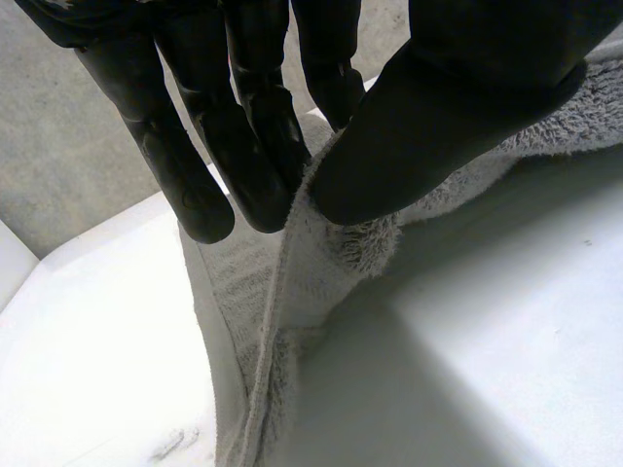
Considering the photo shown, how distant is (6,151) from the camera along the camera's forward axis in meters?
0.598

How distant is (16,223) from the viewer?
63.7 cm

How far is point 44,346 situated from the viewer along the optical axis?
343 mm

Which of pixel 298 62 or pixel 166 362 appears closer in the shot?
pixel 166 362

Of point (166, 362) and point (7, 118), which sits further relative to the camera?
point (7, 118)

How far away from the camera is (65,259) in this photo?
574mm

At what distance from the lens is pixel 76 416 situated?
237 mm

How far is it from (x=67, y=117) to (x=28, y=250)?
0.234m

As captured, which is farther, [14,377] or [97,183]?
[97,183]

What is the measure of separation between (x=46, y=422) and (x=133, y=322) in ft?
0.284

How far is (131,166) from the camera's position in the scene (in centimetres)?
66.2

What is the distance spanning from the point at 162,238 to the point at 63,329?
0.471 feet

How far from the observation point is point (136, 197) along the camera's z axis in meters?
0.682

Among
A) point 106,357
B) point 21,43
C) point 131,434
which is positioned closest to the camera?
point 131,434

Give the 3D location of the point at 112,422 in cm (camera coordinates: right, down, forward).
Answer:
(-11.6, 10.8, 21.9)

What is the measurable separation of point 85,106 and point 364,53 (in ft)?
1.623

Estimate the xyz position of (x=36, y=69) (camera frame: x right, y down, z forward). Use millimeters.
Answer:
(-417, -253, 572)

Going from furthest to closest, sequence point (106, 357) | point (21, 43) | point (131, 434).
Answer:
point (21, 43), point (106, 357), point (131, 434)

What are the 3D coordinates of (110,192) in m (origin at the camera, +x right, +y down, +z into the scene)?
(-0.354, -0.078, 0.667)

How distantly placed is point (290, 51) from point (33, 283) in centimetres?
55.1

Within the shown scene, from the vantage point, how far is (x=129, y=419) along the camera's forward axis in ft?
0.705

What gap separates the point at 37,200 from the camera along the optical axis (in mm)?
636

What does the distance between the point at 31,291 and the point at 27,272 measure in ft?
0.379
